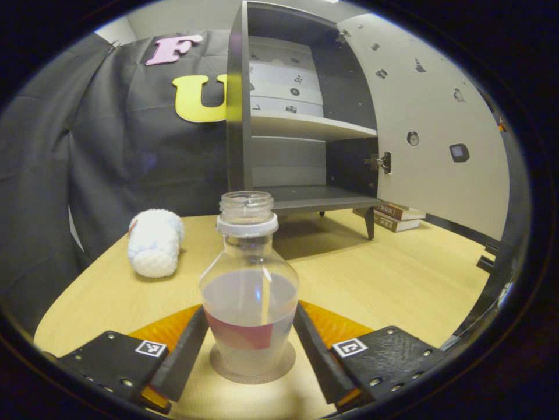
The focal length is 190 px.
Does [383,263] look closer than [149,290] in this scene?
No

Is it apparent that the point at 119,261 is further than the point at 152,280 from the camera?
Yes

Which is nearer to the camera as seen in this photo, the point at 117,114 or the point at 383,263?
the point at 383,263

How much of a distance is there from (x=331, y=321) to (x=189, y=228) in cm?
60.5

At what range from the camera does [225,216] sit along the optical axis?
0.318 ft

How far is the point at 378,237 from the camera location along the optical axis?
1.749 feet

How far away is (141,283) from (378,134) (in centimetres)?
70.9

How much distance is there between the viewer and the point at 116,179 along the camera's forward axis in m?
0.568

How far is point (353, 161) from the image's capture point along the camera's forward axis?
54.9cm

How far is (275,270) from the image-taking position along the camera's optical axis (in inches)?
4.03

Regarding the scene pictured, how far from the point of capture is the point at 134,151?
58.0 cm

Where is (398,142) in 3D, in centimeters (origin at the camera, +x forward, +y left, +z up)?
(37.3, -31.1, 19.2)

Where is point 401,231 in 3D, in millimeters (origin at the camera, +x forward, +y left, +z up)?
(570, -450, -82)

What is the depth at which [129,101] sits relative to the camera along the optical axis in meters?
0.500

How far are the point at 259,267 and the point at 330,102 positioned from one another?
2.469 ft

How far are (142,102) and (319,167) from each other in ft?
2.790

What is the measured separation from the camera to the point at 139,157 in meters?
0.597

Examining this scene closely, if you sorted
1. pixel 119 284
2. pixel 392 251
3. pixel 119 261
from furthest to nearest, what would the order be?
pixel 392 251 > pixel 119 261 > pixel 119 284

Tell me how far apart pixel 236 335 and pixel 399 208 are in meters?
0.665

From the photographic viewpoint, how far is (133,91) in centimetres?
49.2

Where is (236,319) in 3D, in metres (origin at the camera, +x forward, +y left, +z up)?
(0.088, 0.022, -0.072)

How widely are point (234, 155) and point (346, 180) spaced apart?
38.1cm

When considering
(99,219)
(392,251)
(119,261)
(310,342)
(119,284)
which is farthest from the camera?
(99,219)
